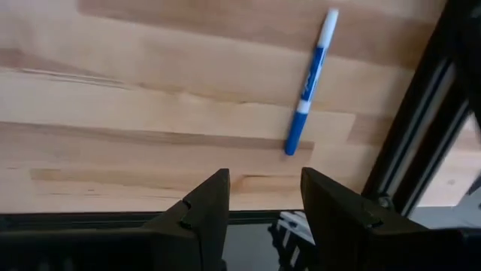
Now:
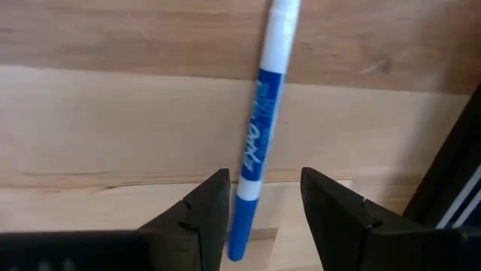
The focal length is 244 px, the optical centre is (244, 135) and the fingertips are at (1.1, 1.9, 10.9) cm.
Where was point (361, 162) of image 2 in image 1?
[360, 104]
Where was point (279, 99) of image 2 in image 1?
[321, 61]
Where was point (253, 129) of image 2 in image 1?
[311, 74]
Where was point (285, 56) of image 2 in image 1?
[328, 40]
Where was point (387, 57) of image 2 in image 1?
[373, 48]
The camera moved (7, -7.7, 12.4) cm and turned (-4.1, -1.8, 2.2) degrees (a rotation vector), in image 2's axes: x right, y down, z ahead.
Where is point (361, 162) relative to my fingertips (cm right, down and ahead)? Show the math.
Same point in image 1: (360, 104)
Lens distortion: small
Corrected for the turn = (360, 104) rotated by (4.1, 1.8, -2.2) degrees = (369, 81)
Parallax in y = 81 − 162 = -81 px
Pixels from centre = 81 − 135 = -54 px
Depth = (focal length × move down − pixels from centre × move ahead) / parallax = (244 × (-7.7) − (-54) × 12.4) / (-81) = (-1878.8 − (-669.6)) / (-81) = -1209.2 / (-81) = 14.9 cm
Right of the camera = (x − centre x) × depth / focal length = (361 − 244) × 14.9 / 244 = 7.1 cm
Down from the camera = (y − centre y) × depth / focal length = (162 − 135) × 14.9 / 244 = 1.6 cm
From the fingertips = (right, down, depth) − fingertips = (7.1, 1.6, 14.9) − (1.1, 1.9, 10.9) = (6.0, -0.3, 4.0) cm
Between the fingers? no
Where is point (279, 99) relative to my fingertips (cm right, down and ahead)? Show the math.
Same point in image 1: (321, 61)
Lens distortion: small
Corrected for the turn = (321, 61) rotated by (4.1, 1.8, -2.2) degrees = (328, 37)
Parallax in y = 37 − 99 = -62 px
Pixels from centre = 37 − 135 = -98 px
Depth = (focal length × move down − pixels from centre × move ahead) / parallax = (244 × (-7.7) − (-98) × 12.4) / (-62) = (-1878.8 − (-1215.2)) / (-62) = -663.6 / (-62) = 10.7 cm
Right of the camera = (x − centre x) × depth / focal length = (279 − 244) × 10.7 / 244 = 1.5 cm
Down from the camera = (y − centre y) × depth / focal length = (99 − 135) × 10.7 / 244 = -1.6 cm
From the fingertips = (right, down, depth) − fingertips = (1.5, -1.6, 10.7) − (1.1, 1.9, 10.9) = (0.4, -3.5, -0.2) cm
Between the fingers? no
